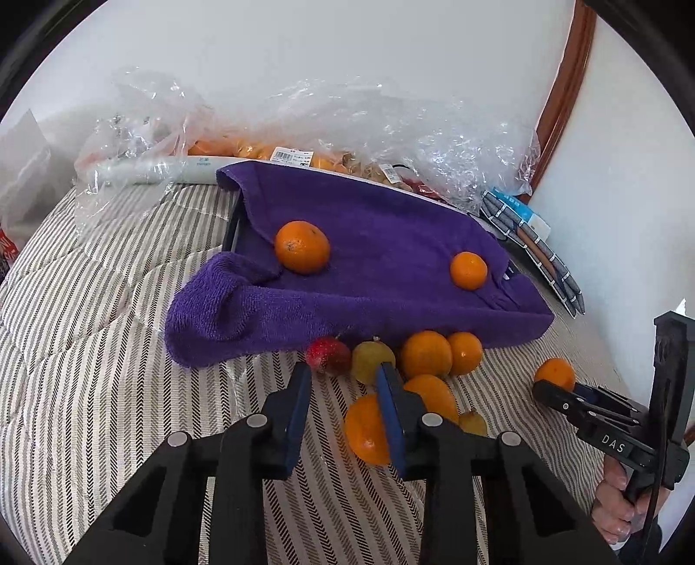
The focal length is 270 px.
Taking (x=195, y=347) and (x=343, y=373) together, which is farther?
(x=343, y=373)

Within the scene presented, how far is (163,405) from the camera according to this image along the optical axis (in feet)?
0.342

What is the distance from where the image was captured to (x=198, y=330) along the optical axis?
121 mm

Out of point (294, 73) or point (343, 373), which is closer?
point (343, 373)

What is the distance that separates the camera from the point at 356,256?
239 millimetres

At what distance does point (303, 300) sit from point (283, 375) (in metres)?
0.044

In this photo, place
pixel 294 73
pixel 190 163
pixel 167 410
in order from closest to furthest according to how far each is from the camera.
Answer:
1. pixel 167 410
2. pixel 190 163
3. pixel 294 73

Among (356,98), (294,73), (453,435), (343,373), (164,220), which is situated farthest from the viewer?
(356,98)

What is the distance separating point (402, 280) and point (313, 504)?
7.44 inches

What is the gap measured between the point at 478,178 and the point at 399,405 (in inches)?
16.58

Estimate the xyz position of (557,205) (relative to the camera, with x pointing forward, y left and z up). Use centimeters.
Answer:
(51.6, -58.4, 26.1)

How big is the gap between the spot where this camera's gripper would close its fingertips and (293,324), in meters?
0.037

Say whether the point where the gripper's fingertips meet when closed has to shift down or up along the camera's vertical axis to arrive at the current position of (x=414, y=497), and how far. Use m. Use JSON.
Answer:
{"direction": "down", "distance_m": 0.067}

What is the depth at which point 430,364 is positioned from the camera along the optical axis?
0.151m

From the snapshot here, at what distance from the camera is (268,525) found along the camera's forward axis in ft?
0.269

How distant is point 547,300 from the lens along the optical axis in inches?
14.10

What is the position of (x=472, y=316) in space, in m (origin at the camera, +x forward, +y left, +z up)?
(0.178, -0.094, -0.011)

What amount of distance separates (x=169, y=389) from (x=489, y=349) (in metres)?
0.246

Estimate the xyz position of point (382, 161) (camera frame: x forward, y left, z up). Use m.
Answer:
(0.372, -0.061, 0.216)

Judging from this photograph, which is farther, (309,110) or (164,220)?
(309,110)

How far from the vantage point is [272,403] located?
0.282 ft

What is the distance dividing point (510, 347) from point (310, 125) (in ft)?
1.331

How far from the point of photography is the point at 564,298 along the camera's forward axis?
365 millimetres

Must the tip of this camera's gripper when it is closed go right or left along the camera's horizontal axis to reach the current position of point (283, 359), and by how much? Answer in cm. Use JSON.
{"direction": "left", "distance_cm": 3.4}

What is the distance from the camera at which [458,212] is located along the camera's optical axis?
1.161 ft

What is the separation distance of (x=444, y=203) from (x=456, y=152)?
3.82 inches

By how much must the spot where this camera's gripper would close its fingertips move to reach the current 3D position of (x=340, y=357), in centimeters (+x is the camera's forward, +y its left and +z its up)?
(1.1, 0.1, 0.4)
